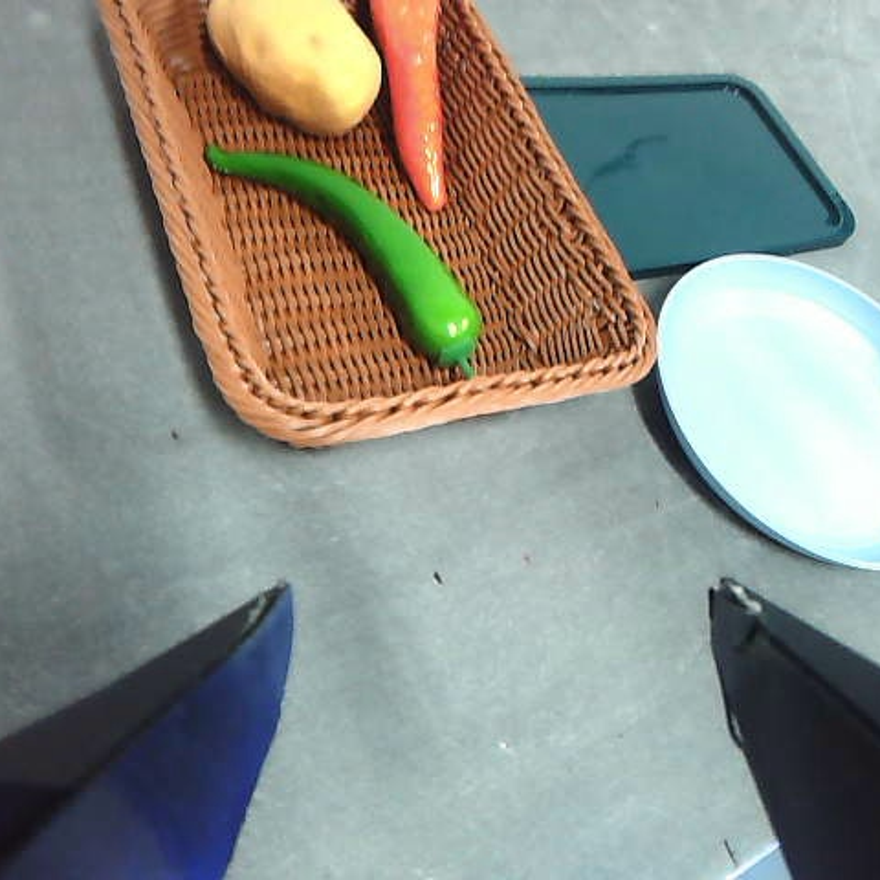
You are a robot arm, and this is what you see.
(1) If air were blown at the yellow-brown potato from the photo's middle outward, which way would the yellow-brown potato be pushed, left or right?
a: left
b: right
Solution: a: left
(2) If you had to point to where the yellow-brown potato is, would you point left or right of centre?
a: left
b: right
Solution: a: left
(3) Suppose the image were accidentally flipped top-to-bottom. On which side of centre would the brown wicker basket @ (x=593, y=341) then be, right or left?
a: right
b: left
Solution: a: right
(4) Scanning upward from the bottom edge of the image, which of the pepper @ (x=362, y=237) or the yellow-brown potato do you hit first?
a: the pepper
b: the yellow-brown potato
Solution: a: the pepper
